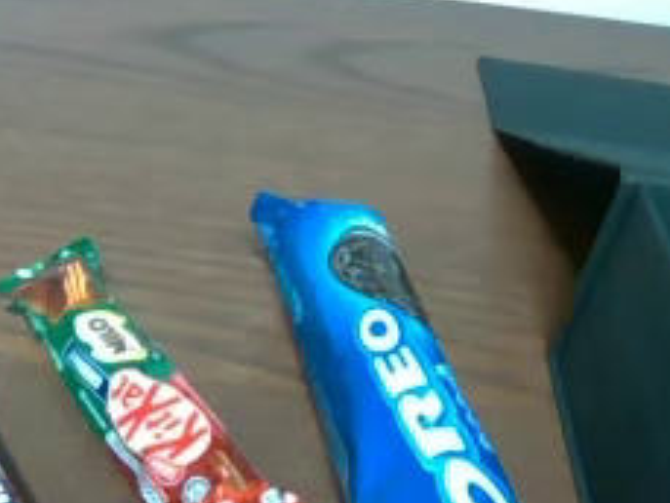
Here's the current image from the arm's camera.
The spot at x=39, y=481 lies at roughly 28 cm from the camera.
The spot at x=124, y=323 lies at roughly 30 cm from the camera.
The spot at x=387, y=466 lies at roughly 26 cm from the camera.
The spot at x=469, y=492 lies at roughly 25 cm from the camera.
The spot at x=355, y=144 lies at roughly 46 cm from the camera.
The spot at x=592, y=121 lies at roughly 52 cm from the camera.
